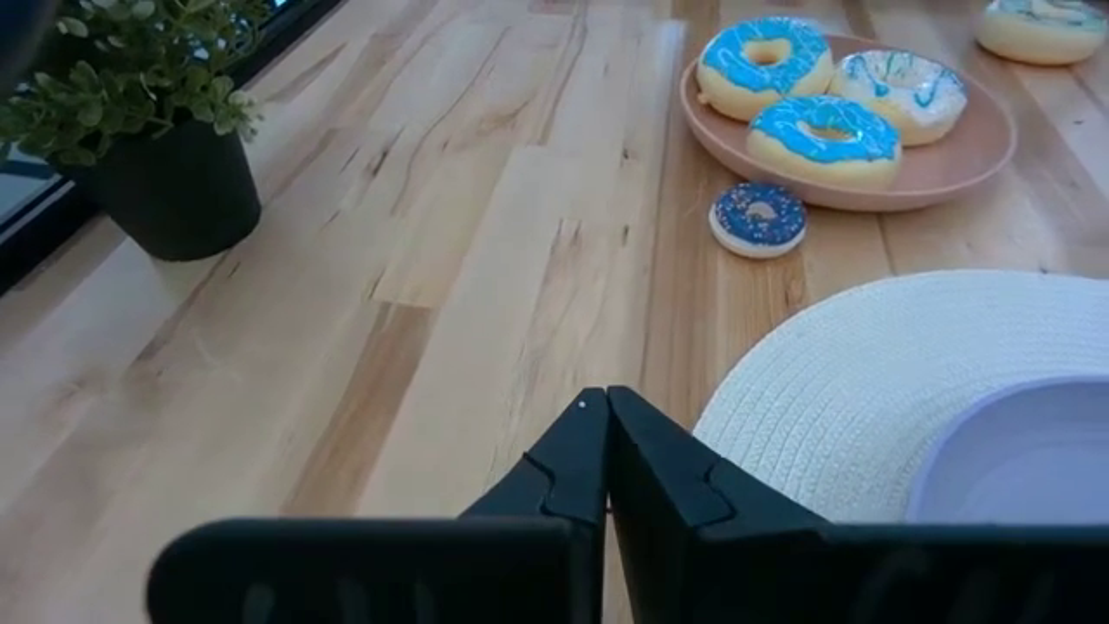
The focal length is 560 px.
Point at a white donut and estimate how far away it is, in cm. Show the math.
Location: (898, 84)
Edge pixels: (852, 54), (952, 125)
Size in pixels = √((952 − 852)² + (125 − 54)²) = 123 px
True size ≈ 7.6 cm
Distance = focal length × true size ÷ size in pixels = 560 × 7.6 ÷ 123 = 34.6 cm
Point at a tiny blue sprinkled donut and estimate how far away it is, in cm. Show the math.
Location: (756, 215)
Edge pixels: (709, 220), (804, 220)
Size in pixels = 804 − 709 = 95 px
True size ≈ 4.8 cm
Distance = focal length × true size ÷ size in pixels = 560 × 4.8 ÷ 95 = 28.3 cm
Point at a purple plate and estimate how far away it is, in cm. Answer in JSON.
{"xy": [1014, 470], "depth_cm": 20.0}
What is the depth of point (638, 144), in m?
0.36
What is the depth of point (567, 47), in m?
0.46
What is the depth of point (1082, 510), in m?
0.19
